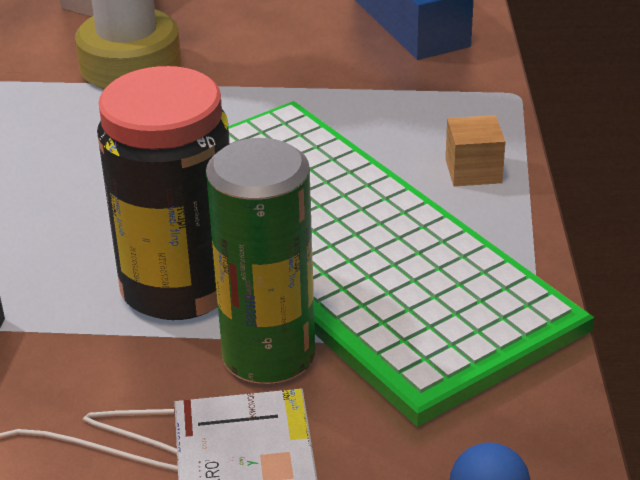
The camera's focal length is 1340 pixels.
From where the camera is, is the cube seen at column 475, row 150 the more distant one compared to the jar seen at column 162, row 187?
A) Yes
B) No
A
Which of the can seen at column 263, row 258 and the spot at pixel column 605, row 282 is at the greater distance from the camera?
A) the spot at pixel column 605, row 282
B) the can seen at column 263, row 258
A
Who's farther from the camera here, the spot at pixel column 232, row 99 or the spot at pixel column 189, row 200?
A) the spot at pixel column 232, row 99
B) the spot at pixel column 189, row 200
A
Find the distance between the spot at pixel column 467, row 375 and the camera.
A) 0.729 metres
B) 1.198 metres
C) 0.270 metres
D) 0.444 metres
A
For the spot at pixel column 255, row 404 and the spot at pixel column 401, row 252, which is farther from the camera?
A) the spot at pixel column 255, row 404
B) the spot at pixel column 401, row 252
B
